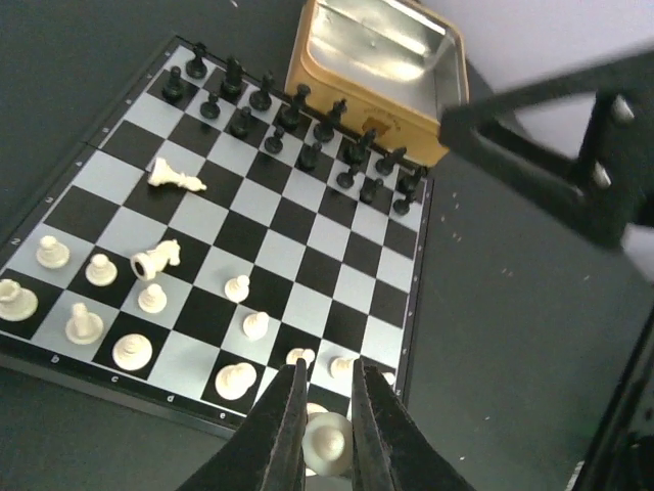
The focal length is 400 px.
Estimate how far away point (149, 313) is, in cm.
24.0
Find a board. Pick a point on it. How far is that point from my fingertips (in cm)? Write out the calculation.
Where the fingertips would meet: pixel (331, 386), depth ≈ 9.6 cm
Board: pixel (330, 261), depth ≈ 31.0 cm
Forward = object depth - fingertip depth = 31.0 - 9.6 = 21.4 cm
Right of the fingertips ≈ 0.1 cm
Down from the fingertips ≈ -2.3 cm
Total distance = √(forward² + right² + down²) = √(21.4² + 0.1² + (-2.3)²) = 21.5 cm
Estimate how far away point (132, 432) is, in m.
0.224
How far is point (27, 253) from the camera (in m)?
0.226
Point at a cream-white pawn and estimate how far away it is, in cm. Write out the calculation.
Location: (53, 255)
Edges: (39, 244), (64, 263)
Apparent size = √((64 - 39)² + (263 - 244)²) = 31 px
Actual size ≈ 1.8 cm
Depth = focal length × actual size / apparent size = 400 × 1.8 / 31 = 23.2 cm
